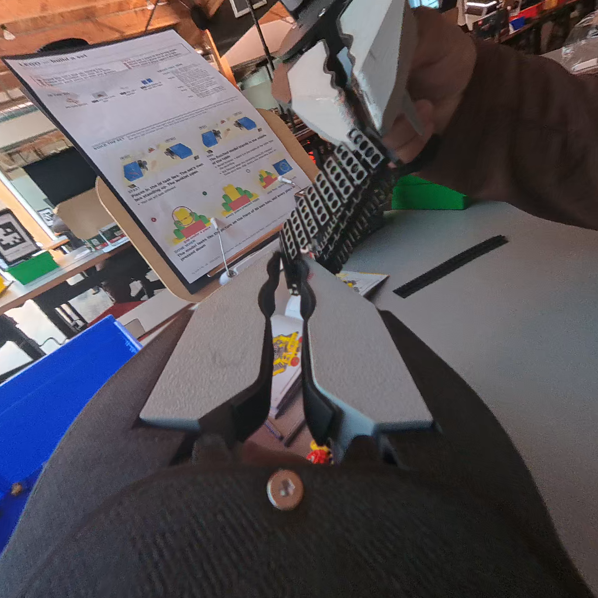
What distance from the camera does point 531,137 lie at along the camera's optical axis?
0.22 m

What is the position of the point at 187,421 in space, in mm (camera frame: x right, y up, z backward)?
(-24, -26, -65)

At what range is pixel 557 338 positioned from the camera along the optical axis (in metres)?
0.25

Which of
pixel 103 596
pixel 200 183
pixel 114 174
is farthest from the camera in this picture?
pixel 200 183

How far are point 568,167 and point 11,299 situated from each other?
1939 mm

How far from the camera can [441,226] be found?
46.1cm

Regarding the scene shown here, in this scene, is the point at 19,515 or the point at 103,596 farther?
the point at 19,515

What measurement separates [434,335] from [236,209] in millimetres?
332

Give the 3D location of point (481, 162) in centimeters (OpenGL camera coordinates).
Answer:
(14.5, 11.0, -23.5)

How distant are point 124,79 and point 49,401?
1.598 ft

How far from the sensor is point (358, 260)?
1.545 ft

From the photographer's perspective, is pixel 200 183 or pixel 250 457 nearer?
pixel 250 457

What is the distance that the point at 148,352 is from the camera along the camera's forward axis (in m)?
0.08

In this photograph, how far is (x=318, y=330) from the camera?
89 millimetres

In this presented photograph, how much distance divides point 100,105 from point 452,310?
557 millimetres

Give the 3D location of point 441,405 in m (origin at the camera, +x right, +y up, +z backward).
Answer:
(0.032, -0.024, -0.070)

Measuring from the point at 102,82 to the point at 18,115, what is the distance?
21.800 feet

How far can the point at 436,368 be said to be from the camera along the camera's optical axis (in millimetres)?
78

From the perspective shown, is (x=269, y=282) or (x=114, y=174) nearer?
(x=269, y=282)

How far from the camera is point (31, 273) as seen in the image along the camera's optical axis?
155.2 cm

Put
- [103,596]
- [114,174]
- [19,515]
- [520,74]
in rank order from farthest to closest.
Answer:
1. [114,174]
2. [19,515]
3. [520,74]
4. [103,596]

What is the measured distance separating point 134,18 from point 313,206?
273.86 inches

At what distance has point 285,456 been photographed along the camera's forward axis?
25.2 cm
